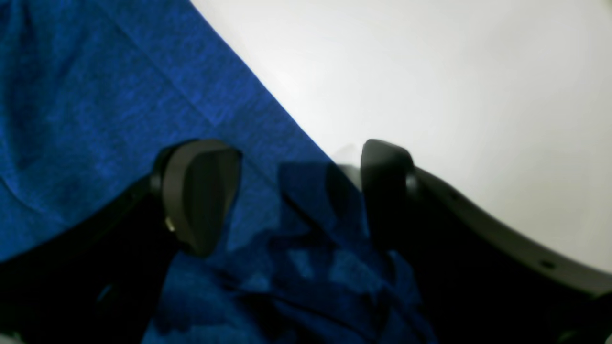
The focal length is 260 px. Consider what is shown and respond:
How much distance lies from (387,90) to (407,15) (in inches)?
1.39

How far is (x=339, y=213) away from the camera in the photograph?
4.44 inches

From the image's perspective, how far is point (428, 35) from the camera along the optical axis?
0.400 feet

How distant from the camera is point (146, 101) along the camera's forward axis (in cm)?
11.9

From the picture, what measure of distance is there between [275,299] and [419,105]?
4.27 inches

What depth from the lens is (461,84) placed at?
0.407 feet

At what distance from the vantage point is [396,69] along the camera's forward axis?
122mm

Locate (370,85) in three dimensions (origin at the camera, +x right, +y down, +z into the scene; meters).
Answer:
(0.031, -0.040, 0.122)

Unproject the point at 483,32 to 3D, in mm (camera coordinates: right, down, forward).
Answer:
(85, -66, 123)

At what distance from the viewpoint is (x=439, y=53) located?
0.123 m

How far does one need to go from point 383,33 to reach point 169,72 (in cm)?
10.0

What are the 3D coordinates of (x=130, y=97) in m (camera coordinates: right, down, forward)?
(-0.079, -0.034, 0.119)

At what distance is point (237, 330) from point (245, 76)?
112mm

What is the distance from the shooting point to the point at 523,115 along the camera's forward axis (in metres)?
0.127

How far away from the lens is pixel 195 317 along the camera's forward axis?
0.354 feet

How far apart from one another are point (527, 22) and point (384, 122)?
0.276 feet

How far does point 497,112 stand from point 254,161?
0.391 ft

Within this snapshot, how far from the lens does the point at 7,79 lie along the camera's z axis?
114 millimetres
